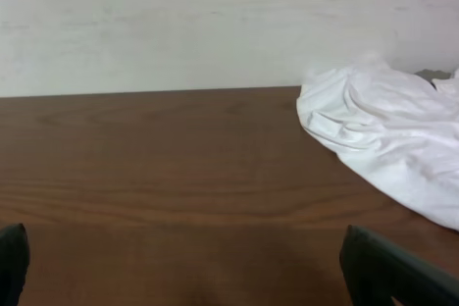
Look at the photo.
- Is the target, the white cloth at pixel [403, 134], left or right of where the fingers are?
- Right.
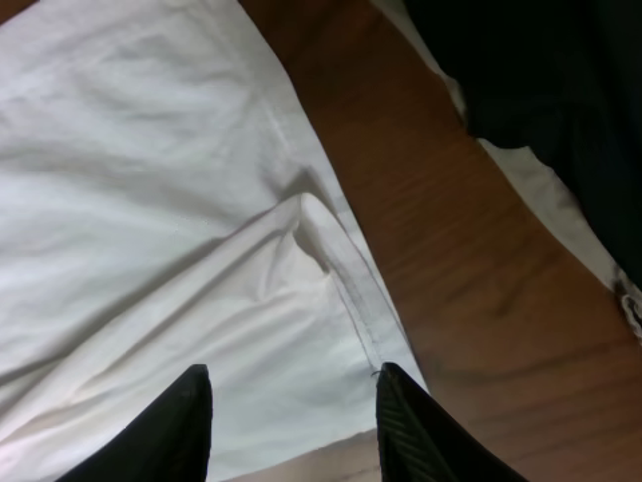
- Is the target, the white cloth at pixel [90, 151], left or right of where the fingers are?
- Left.
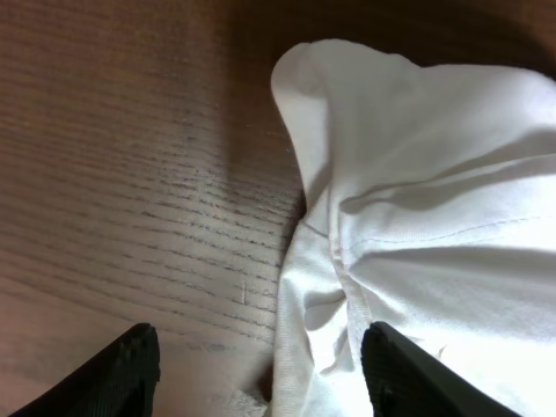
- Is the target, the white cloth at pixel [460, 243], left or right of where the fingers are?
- Right.
